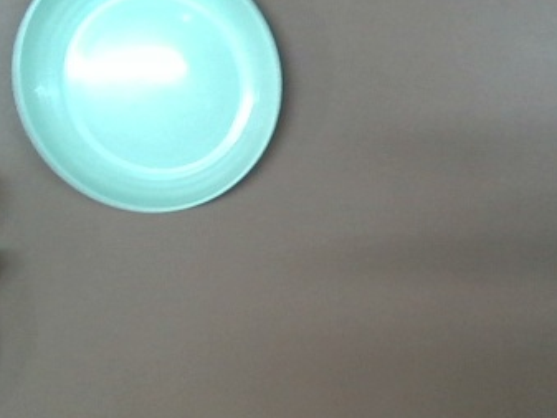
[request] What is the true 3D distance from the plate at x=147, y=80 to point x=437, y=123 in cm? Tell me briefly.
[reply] Straight line: 23.9 cm.
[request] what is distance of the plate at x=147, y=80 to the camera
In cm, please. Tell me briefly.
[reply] Close to 52.5 cm.
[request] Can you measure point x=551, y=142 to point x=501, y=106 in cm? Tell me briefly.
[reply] Just about 5.6 cm.
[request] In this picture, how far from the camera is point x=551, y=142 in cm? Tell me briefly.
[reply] Roughly 54.2 cm from the viewpoint.
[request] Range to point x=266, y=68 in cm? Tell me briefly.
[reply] It's 51.0 cm away.
